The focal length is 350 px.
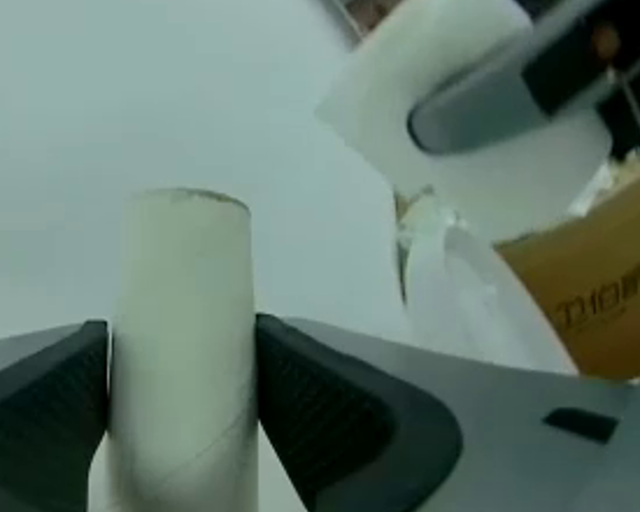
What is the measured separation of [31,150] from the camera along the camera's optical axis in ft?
0.600

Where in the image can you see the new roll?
[473,54]

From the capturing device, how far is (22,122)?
177 mm

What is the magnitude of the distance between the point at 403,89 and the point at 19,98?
0.264 m

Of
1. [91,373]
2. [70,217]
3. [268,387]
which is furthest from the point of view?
[70,217]

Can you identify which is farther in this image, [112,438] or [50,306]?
[50,306]

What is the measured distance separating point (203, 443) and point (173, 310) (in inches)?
1.67

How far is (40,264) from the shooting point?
0.180 meters

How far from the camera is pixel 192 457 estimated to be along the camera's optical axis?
0.337 ft

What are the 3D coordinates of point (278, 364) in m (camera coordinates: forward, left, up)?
(0.115, 0.012, -0.034)

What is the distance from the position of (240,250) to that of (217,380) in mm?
42

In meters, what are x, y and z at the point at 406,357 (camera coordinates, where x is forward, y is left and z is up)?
(0.099, -0.022, -0.026)

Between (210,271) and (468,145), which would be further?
(468,145)

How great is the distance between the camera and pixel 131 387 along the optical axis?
0.332 ft

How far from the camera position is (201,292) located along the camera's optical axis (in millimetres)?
107

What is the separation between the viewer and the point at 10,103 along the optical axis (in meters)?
0.169

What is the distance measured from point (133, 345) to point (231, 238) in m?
0.046

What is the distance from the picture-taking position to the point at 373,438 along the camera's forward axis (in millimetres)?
82
